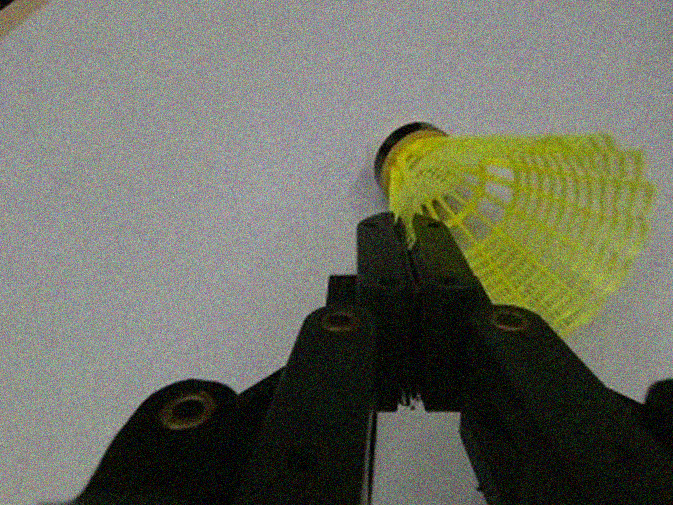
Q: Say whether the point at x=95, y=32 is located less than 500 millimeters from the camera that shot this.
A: Yes.
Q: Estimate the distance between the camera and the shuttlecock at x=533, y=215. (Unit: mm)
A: ~127 millimeters.
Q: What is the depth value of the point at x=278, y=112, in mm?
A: ~190 millimeters.
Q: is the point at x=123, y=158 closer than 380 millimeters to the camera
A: Yes.
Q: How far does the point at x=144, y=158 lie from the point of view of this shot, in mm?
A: ~191 millimeters.
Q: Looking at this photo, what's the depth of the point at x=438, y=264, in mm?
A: ~89 millimeters.
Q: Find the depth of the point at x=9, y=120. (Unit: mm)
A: ~225 millimeters.
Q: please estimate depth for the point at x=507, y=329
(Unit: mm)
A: ~71 millimeters.
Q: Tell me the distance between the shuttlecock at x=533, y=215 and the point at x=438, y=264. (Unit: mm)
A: ~54 millimeters.
